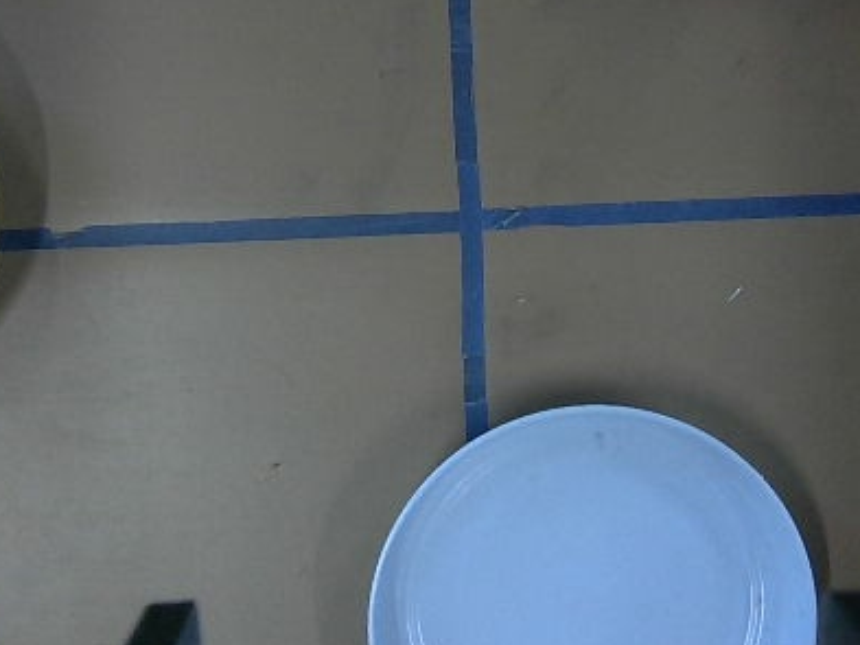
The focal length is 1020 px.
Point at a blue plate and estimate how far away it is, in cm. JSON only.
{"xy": [594, 593], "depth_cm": 47.4}
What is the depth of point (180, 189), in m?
0.463
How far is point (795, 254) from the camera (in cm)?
46.6
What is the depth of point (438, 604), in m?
0.474
